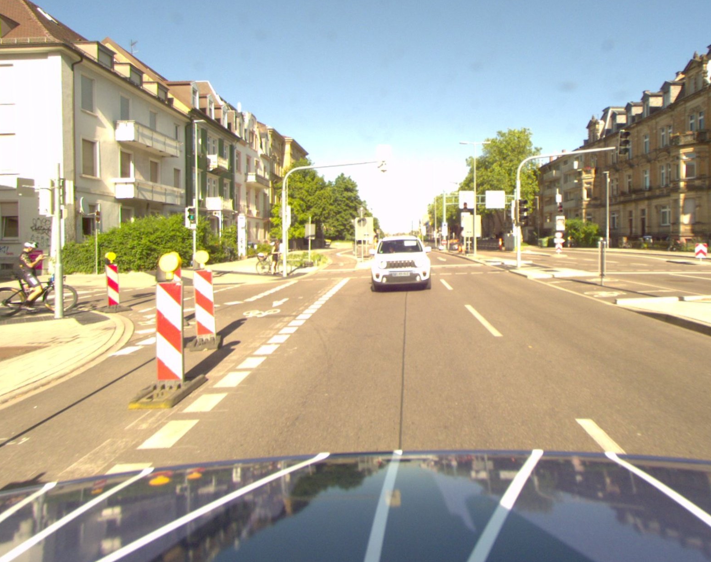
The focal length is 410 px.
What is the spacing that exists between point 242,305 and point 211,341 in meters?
5.49

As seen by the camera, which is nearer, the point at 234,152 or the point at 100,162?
the point at 100,162

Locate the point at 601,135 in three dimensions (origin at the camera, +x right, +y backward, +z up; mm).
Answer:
(32801, -50226, 19201)

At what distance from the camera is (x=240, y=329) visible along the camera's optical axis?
879cm

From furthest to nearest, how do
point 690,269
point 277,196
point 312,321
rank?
point 277,196 → point 690,269 → point 312,321

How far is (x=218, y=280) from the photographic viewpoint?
1978cm

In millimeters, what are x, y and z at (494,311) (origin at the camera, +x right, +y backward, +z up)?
(3224, -9293, -698)

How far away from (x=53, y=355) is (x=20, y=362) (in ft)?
1.34

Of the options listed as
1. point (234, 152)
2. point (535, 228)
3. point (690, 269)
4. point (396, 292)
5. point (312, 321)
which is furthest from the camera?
point (535, 228)

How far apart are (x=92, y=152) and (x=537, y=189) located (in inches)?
2355

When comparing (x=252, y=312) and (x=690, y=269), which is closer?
(x=252, y=312)

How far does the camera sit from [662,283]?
13.1 m

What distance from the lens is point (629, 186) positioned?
4503cm

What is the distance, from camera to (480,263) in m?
23.9

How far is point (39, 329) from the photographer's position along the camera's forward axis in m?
9.70

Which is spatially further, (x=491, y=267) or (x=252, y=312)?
(x=491, y=267)

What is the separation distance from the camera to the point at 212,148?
127 feet

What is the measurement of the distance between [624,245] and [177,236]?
137 feet

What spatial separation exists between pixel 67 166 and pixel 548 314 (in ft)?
79.0

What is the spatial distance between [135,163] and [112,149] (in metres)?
2.24

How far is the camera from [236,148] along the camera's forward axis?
44000 millimetres

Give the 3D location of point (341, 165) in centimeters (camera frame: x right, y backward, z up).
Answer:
(-58, -1969, 560)

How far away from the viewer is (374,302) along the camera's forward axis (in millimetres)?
11383
